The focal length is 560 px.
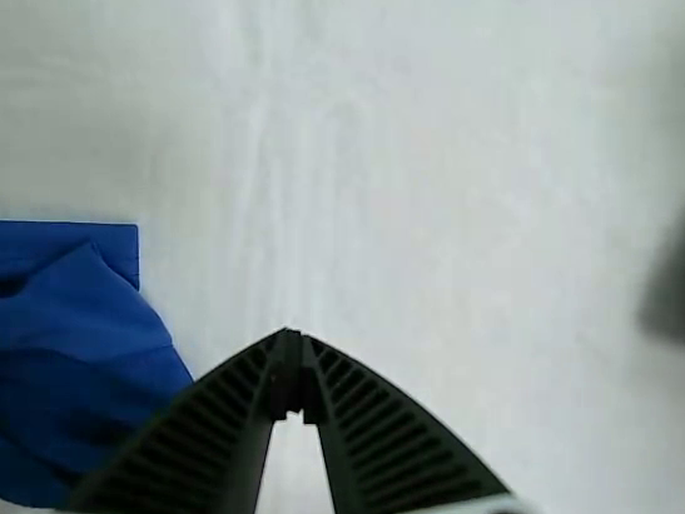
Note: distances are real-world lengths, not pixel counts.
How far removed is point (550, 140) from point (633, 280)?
56 millimetres

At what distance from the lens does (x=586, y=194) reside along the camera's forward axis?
0.628 ft

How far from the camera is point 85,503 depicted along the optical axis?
0.078 metres

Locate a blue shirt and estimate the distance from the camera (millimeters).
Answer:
(30,342), 186 millimeters

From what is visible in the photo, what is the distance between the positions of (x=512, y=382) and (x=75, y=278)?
0.156 metres

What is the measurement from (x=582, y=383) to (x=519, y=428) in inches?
1.09

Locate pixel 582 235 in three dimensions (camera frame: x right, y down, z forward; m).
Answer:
(0.081, -0.007, 0.194)

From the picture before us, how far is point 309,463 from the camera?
21.3 cm

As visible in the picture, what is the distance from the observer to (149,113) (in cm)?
19.5

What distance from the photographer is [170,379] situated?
197mm

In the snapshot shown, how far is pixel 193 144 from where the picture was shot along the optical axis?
196 mm

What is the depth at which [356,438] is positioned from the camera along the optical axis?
96mm

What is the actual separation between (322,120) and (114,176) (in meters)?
0.076

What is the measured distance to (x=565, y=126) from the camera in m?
0.188

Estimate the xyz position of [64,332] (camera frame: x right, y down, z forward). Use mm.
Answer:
(-92, 25, 185)
